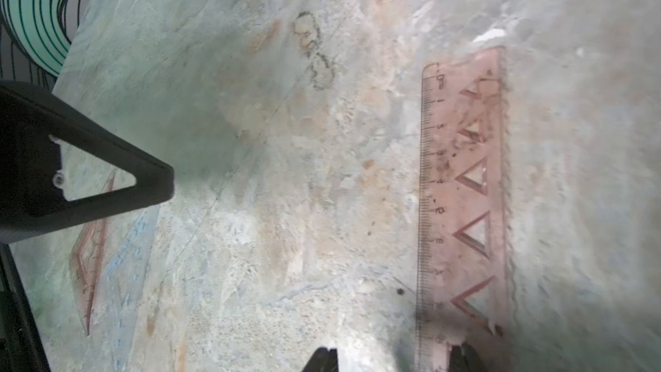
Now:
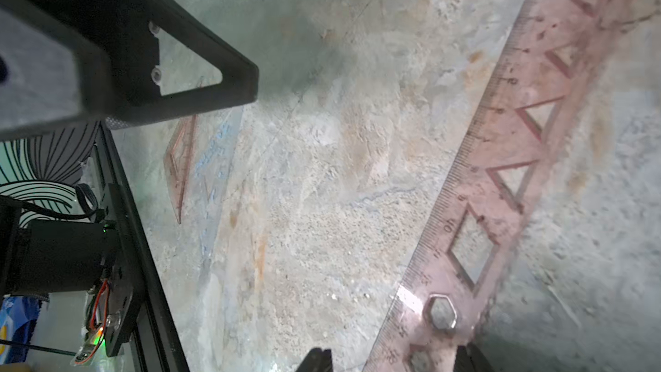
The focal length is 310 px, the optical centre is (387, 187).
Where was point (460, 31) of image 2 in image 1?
[355, 141]
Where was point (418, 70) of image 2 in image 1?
[323, 173]
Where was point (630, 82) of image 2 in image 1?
[481, 191]
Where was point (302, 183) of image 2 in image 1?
[223, 283]
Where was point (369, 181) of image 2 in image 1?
[286, 280]
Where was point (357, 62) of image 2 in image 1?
[270, 163]
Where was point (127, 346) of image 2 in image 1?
out of view
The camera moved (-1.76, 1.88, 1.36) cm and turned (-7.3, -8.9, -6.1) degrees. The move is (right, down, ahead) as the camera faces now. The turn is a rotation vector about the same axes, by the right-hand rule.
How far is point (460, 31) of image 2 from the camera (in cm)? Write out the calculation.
In image 1: (355, 141)
Lens distortion: small, but non-square pixels can throw off triangulation
Depth by eye ≈ 11.5 cm
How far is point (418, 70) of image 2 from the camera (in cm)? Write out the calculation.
In image 1: (323, 173)
Lens distortion: small, but non-square pixels can throw off triangulation
Depth by eye ≈ 12.4 cm
